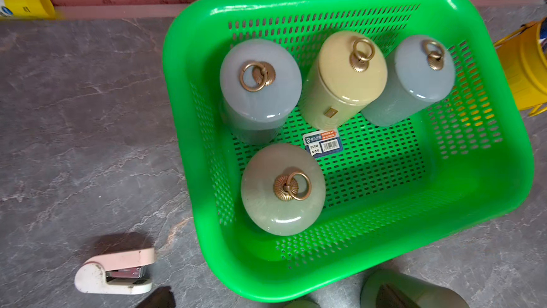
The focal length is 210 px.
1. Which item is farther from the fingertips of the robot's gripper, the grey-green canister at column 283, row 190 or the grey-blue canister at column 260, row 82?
the grey-blue canister
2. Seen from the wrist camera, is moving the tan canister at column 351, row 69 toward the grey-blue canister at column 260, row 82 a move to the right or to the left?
left
